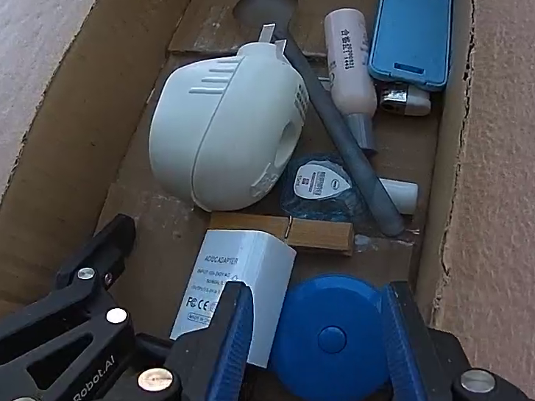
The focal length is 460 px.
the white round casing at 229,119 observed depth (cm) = 16.1
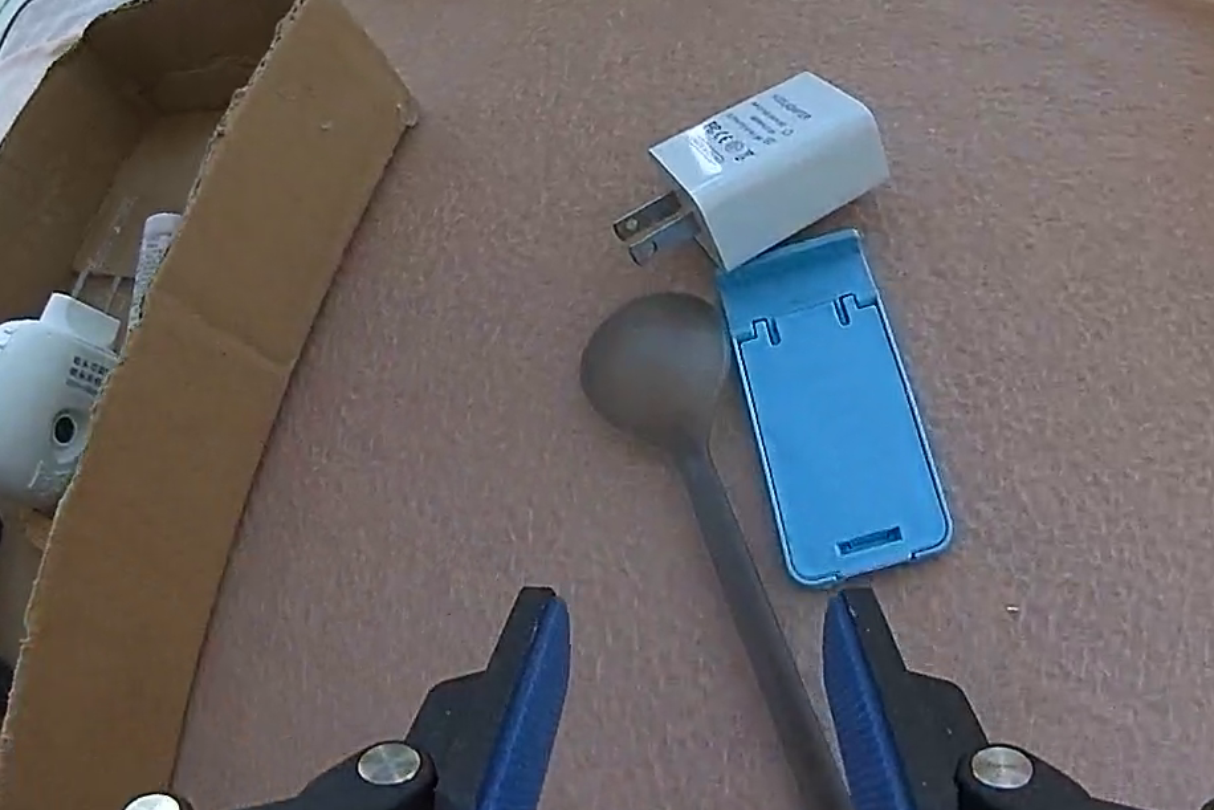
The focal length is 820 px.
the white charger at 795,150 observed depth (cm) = 17.5
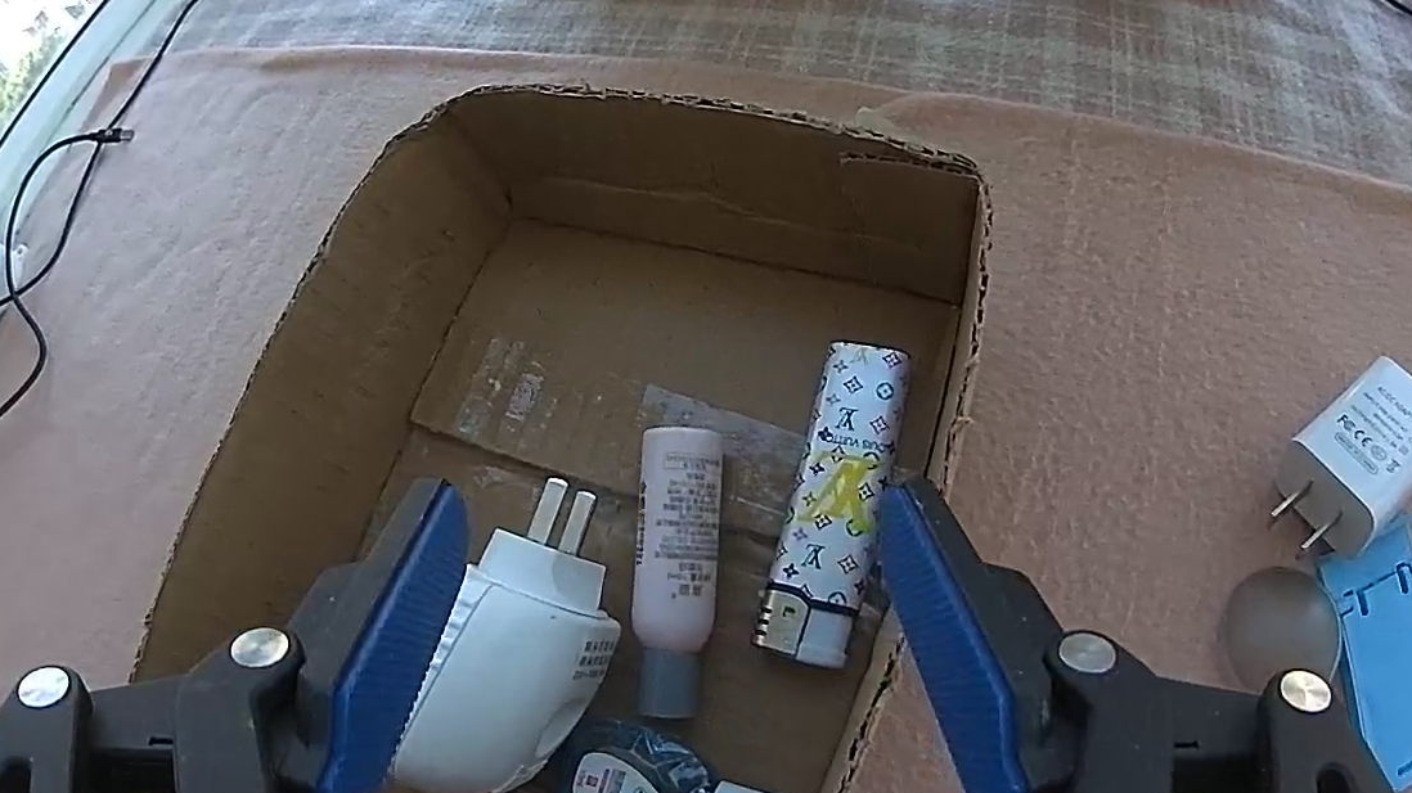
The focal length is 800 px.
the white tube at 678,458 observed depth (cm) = 18.9
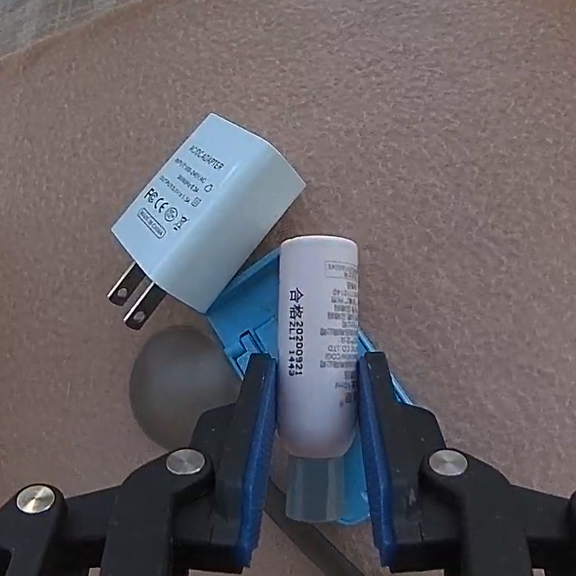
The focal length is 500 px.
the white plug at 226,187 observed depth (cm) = 12.3
